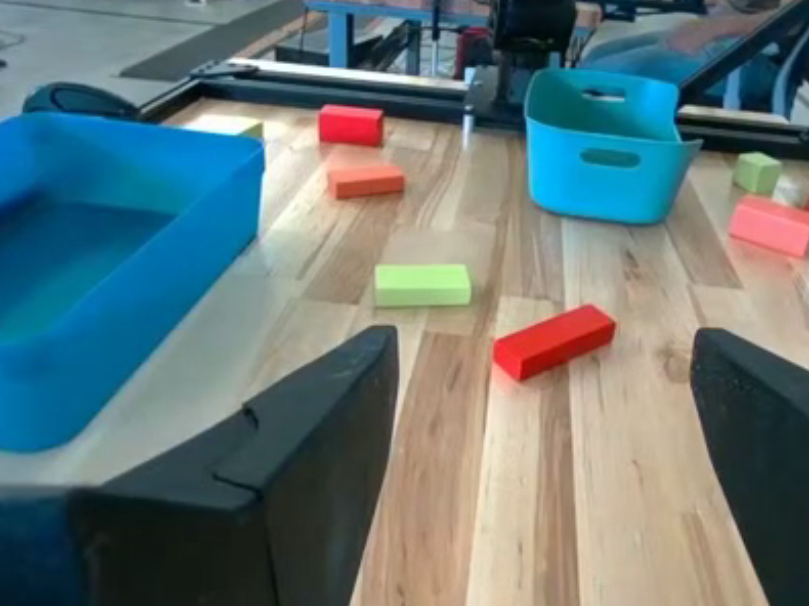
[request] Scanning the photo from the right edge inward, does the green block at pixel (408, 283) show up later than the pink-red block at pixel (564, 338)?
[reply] Yes
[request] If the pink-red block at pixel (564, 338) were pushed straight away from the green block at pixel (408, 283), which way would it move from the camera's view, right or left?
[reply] Right
